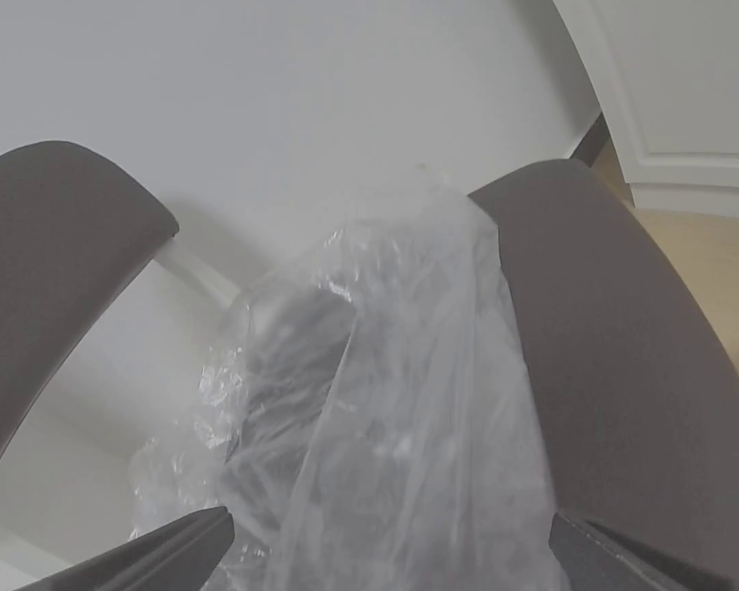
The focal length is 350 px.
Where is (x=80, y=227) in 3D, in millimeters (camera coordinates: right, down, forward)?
(-277, -73, 286)

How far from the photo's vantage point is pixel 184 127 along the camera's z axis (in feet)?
1.512

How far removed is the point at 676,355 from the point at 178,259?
44.7 centimetres

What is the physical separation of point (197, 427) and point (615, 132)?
86.3cm

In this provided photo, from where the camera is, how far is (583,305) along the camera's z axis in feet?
0.504

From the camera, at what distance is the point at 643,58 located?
0.458 m

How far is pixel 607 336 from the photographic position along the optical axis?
5.29 inches

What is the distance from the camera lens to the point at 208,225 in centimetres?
50.3

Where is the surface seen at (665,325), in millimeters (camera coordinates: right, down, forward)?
(125, 9, 121)

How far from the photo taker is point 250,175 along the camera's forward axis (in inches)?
20.58

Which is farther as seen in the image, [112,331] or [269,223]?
[269,223]

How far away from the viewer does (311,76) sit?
53.7cm

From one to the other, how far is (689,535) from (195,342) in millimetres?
565

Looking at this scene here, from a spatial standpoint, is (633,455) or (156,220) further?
(156,220)

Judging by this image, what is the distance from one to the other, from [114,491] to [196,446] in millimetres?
280

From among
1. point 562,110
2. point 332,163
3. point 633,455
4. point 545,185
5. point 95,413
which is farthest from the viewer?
point 562,110

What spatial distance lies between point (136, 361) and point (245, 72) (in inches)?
18.02

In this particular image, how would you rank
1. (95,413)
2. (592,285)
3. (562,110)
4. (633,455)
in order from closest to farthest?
(633,455) < (592,285) < (95,413) < (562,110)

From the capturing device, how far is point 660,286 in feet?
0.443

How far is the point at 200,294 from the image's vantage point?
409mm

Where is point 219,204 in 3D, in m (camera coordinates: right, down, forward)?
(-0.222, -0.138, 0.507)

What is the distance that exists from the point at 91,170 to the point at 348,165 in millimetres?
390

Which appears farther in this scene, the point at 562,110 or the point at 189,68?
the point at 562,110
